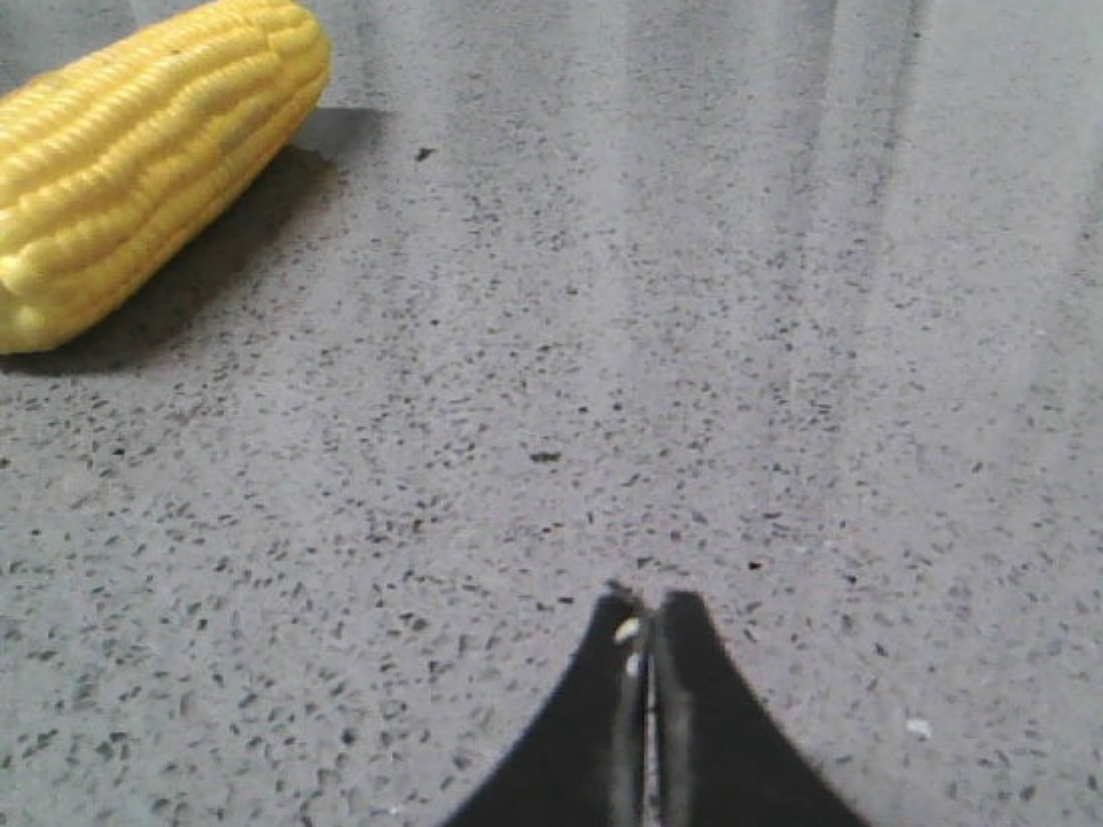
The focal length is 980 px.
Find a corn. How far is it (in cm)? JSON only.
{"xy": [143, 155], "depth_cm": 22.7}
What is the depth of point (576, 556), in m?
0.18
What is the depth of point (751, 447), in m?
0.21
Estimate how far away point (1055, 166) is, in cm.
33.1
